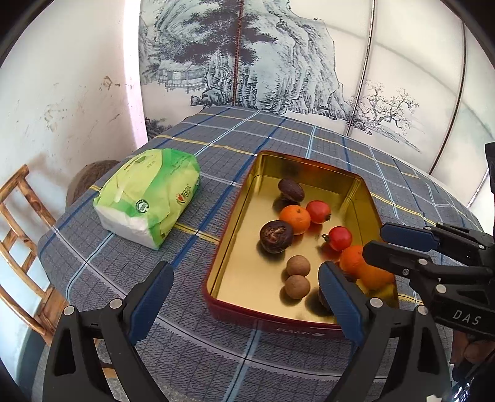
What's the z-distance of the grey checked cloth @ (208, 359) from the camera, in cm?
12.3 centimeters
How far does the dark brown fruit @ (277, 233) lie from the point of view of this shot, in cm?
19.6 centimeters
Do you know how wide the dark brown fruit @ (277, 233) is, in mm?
36 millimeters
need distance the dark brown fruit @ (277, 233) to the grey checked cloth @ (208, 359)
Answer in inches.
5.6 inches
